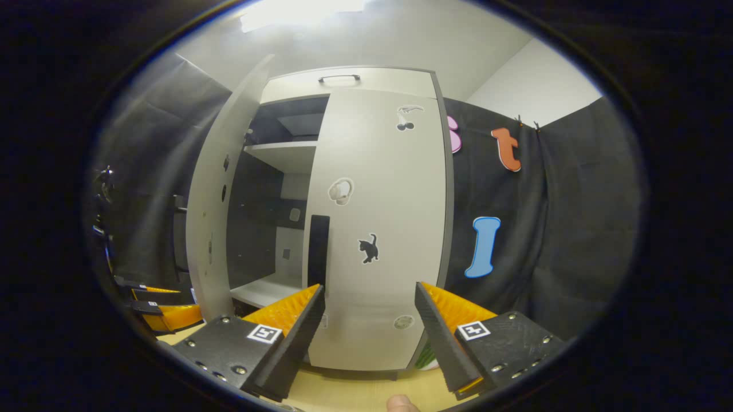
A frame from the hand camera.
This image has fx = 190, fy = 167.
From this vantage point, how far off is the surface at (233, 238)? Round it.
39 centimeters
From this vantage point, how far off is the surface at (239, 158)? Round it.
38 centimeters
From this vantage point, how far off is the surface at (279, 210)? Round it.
66 centimeters
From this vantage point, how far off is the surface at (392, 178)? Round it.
33 centimeters
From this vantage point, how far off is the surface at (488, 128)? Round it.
67 centimeters
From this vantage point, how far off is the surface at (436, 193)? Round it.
33 centimeters
